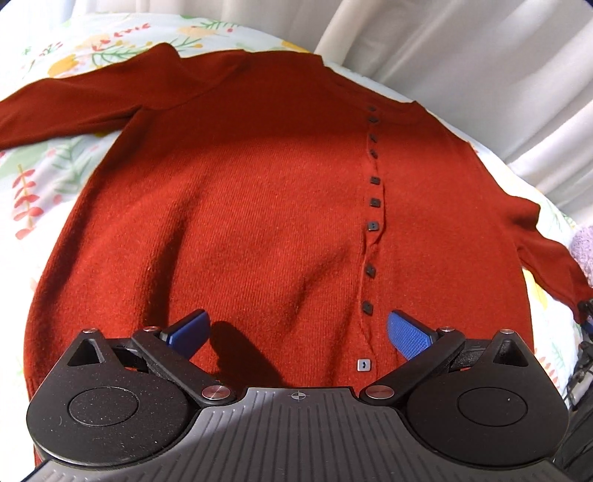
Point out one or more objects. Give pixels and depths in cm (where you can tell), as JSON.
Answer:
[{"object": "red cardigan", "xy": [259, 208], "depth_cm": 20.0}, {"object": "floral bedding", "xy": [48, 178]}]

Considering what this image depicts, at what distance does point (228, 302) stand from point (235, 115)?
178 mm

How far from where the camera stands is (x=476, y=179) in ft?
1.086

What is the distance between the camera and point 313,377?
0.156 metres

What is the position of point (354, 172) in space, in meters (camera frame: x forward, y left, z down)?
(0.250, -0.053, -0.068)

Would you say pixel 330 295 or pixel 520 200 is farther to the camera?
pixel 520 200

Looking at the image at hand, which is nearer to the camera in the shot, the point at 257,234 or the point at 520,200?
the point at 257,234

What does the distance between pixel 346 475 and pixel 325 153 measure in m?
0.251

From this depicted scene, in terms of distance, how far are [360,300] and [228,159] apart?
0.149 m

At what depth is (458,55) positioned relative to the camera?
0.335 metres

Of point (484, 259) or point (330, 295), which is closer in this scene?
point (330, 295)

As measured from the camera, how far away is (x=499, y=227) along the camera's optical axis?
299 millimetres

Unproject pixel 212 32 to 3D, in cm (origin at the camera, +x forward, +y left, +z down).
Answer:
(32.4, 13.4, -33.5)

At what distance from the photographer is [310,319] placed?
0.569 ft

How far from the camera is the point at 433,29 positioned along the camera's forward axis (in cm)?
31.0

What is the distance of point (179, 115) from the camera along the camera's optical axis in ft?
0.719

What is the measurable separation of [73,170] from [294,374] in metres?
0.232

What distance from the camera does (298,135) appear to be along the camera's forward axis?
252 mm
